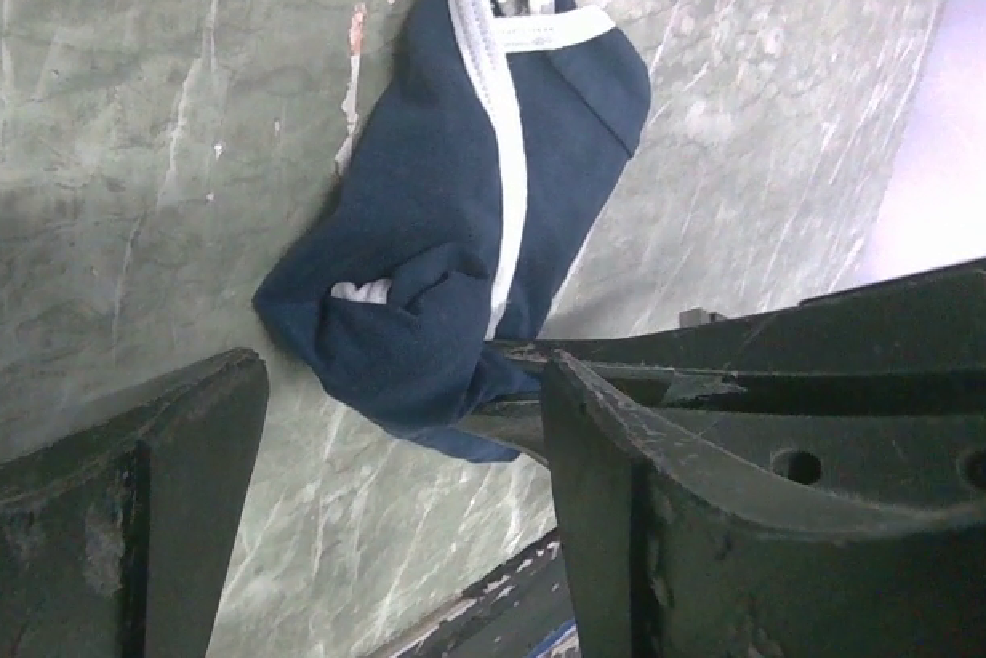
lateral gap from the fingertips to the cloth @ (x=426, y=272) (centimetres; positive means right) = 0.7
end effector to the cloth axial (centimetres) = 1.7
